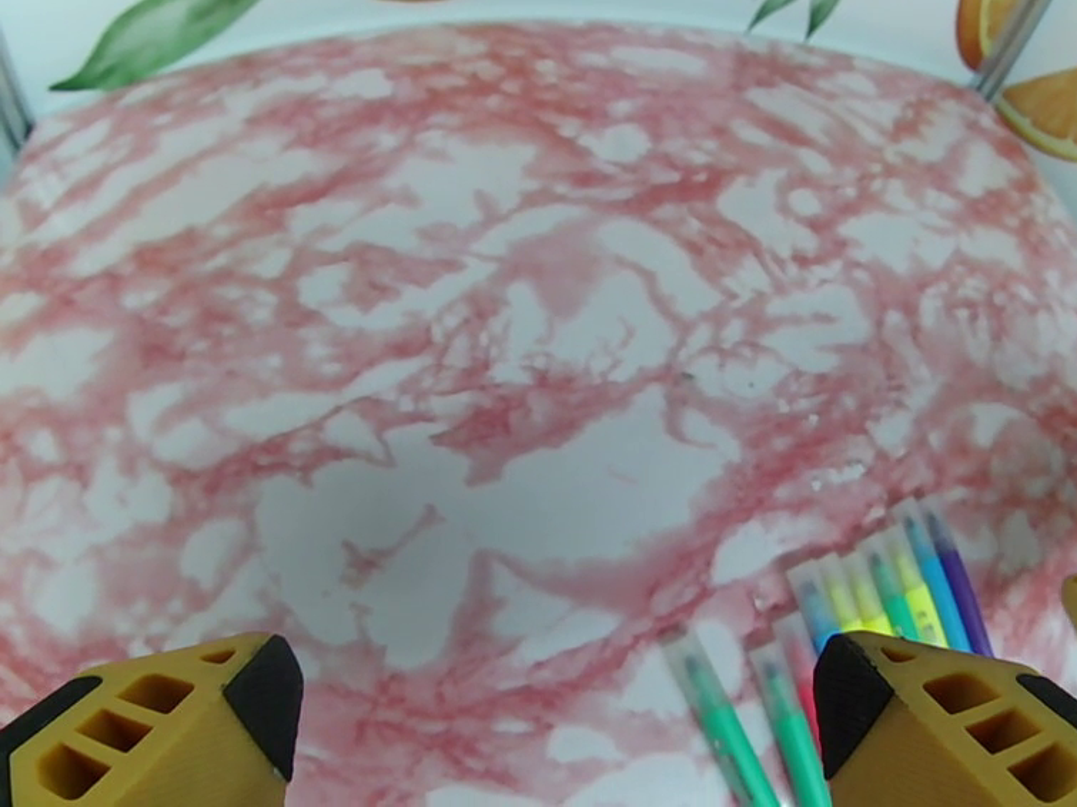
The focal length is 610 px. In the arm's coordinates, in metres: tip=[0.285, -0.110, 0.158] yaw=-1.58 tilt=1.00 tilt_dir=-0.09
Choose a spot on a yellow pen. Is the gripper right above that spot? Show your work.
Yellow pen: at (929, 628)
Where the gripper would land: (513, 686)
Error right in the image ≈ 0.207 m
Error up in the image ≈ 0.007 m
Image right, in the arm's axes = (cos(yaw), sin(yaw)) = (cos(-1.58), sin(-1.58)) = (-0.009, -1.000)
Image up, in the arm's axes = (-sin(yaw), cos(yaw)) = (1.000, -0.009)
Move = error right × image right + error up × image up = 0.207 × (-0.009, -1.000) + 0.007 × (1.000, -0.009) = (0.005, -0.207) m
Target = tip + move = (0.285, -0.110) + (0.005, -0.207) = (0.290, -0.317) m
Distance to move = √(0.005² + (-0.207)²) = 0.207 m
Lined up (within 0.02 m)? 0.207 ≥ 0.02, so no
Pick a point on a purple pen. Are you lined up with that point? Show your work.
Purple pen: at (940, 533)
Where the gripper would land: (513, 686)
Error right in the image ≈ 0.236 m
Error up in the image ≈ 0.060 m
Image right, in the arm's axes = (cos(yaw), sin(yaw)) = (cos(-1.58), sin(-1.58)) = (-0.009, -1.000)
Image up, in the arm's axes = (-sin(yaw), cos(yaw)) = (1.000, -0.009)
Move = error right × image right + error up × image up = 0.236 × (-0.009, -1.000) + 0.060 × (1.000, -0.009) = (0.058, -0.237) m
Target = tip + move = (0.285, -0.110) + (0.058, -0.237) = (0.343, -0.347) m
Distance to move = √(0.058² + (-0.237)²) = 0.244 m
Lined up (within 0.02 m)? 0.244 ≥ 0.02, so no
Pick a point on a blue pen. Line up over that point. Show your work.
Blue pen: at (905, 511)
Where the gripper would land: (513, 686)
Error right in the image ≈ 0.210 m
Error up in the image ≈ 0.076 m
Image right, in the arm's axes = (cos(yaw), sin(yaw)) = (cos(-1.58), sin(-1.58)) = (-0.009, -1.000)
Image up, in the arm's axes = (-sin(yaw), cos(yaw)) = (1.000, -0.009)
Move = error right × image right + error up × image up = 0.210 × (-0.009, -1.000) + 0.076 × (1.000, -0.009) = (0.074, -0.211) m
Target = tip + move = (0.285, -0.110) + (0.074, -0.211) = (0.359, -0.321) m
Distance to move = √(0.074² + (-0.211)²) = 0.224 m
Already lined up (within 0.02 m)? 0.224 ≥ 0.02, so no
